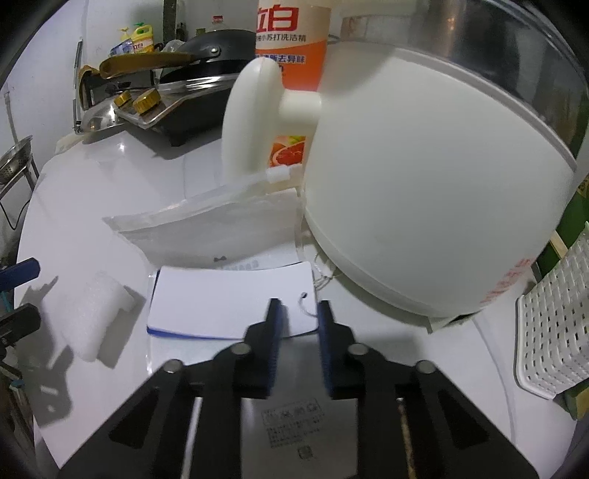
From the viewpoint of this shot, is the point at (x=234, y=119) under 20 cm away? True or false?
True.

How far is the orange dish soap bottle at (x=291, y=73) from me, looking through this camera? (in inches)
4.5 in.

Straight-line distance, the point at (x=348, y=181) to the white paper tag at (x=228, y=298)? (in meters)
0.095 m.

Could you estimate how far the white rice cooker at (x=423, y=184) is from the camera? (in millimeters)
63 mm.

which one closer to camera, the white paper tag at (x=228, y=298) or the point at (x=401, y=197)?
The point at (x=401, y=197).

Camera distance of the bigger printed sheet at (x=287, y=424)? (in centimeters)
8.8 cm.

